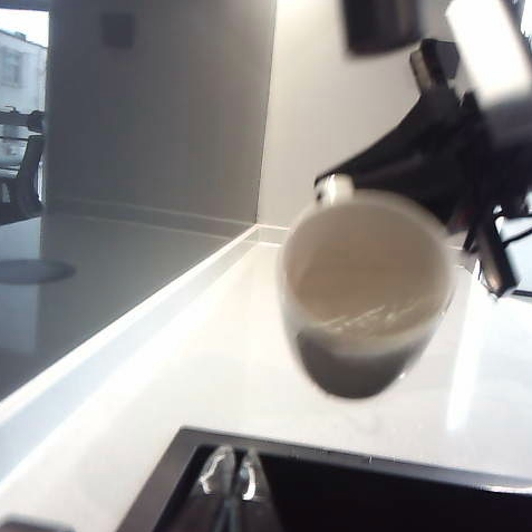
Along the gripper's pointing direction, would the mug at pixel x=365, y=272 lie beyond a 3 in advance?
Yep
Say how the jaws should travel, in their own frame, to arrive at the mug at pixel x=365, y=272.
Right 4.9 cm / down 5.1 cm / forward 16.7 cm
